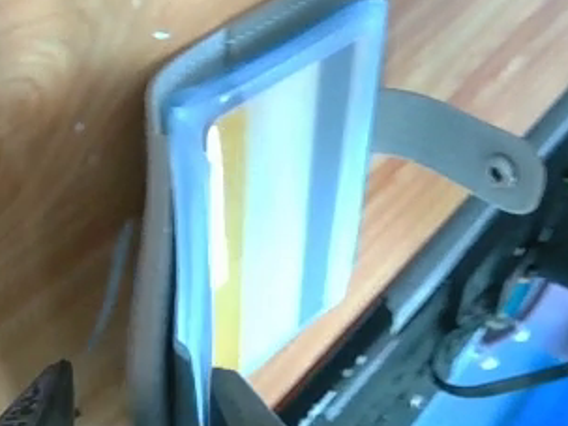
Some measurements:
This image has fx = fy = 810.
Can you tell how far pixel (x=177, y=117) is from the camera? about 15.8 centimeters
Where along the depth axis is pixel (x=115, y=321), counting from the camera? about 18.4 centimeters
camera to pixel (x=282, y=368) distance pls about 27.7 centimeters
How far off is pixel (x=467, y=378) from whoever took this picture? about 50.3 centimeters
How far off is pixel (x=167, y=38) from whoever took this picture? about 16.1 centimeters
